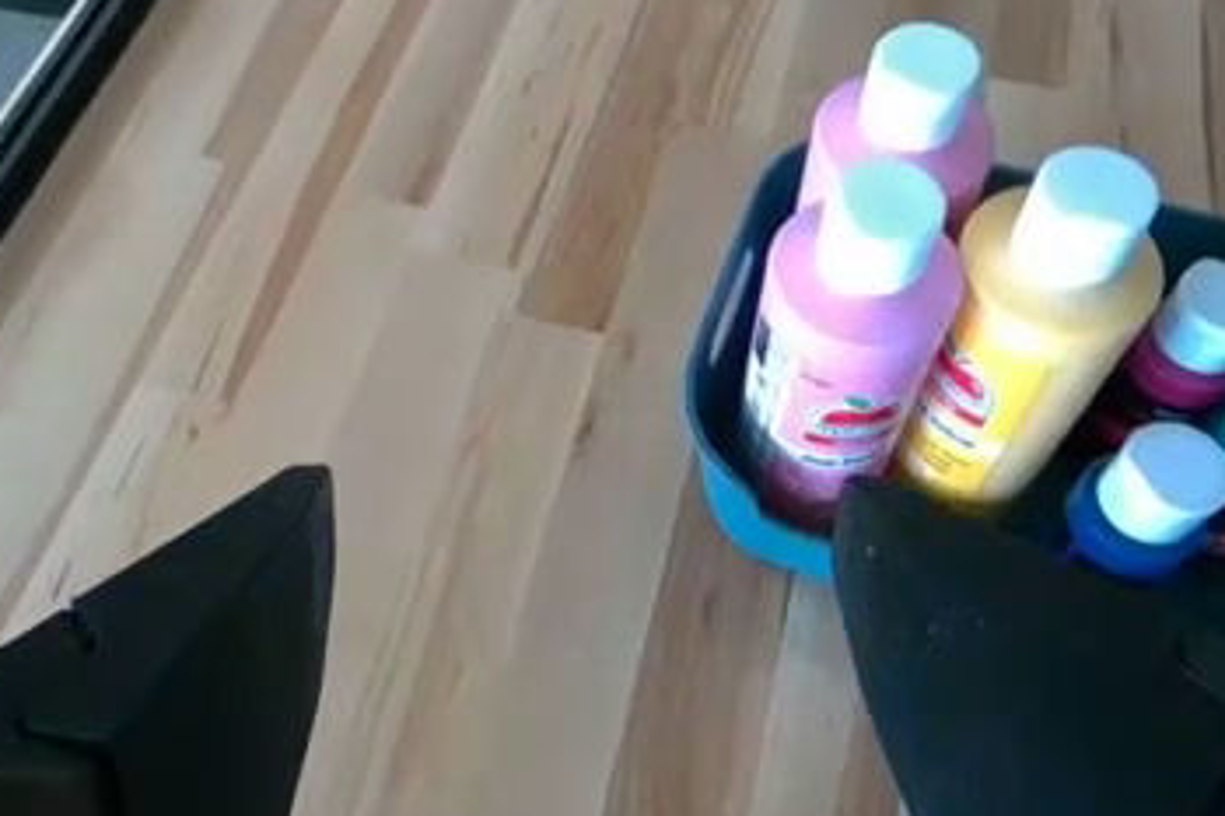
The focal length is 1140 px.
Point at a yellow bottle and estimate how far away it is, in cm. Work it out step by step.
Location: (1058, 250)
Opposite edges: (964, 306), (1122, 351)
Size in pixels = sqrt((1122 - 964)^2 + (351 - 306)^2) = 164 px
Real size ≈ 3.9 cm
Distance = focal length * real size / size in pixels = 1140 * 3.9 / 164 = 27.1 cm
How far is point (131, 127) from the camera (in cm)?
53.7
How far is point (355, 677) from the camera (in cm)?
38.8
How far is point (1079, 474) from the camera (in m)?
0.38
